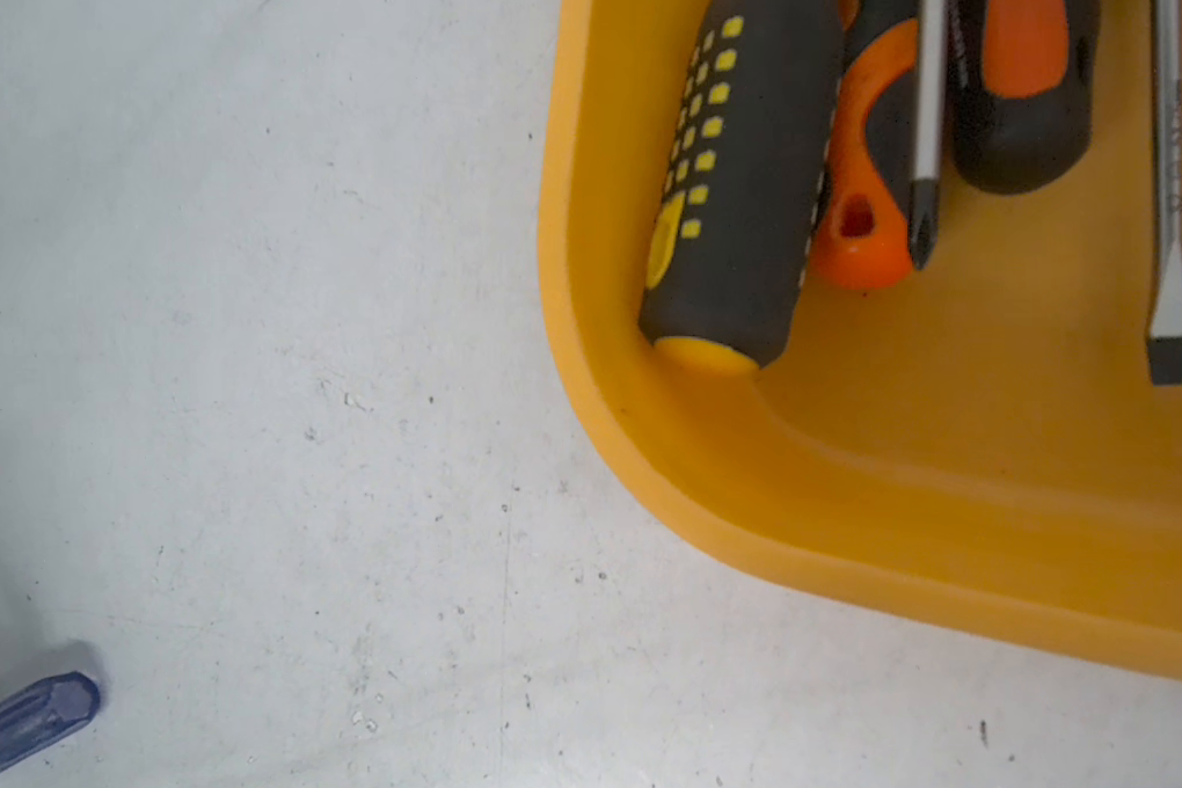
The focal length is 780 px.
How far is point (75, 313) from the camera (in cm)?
25.8
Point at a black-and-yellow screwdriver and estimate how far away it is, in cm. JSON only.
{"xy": [744, 176], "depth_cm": 13.0}
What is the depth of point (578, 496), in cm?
19.5
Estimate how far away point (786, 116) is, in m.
0.13
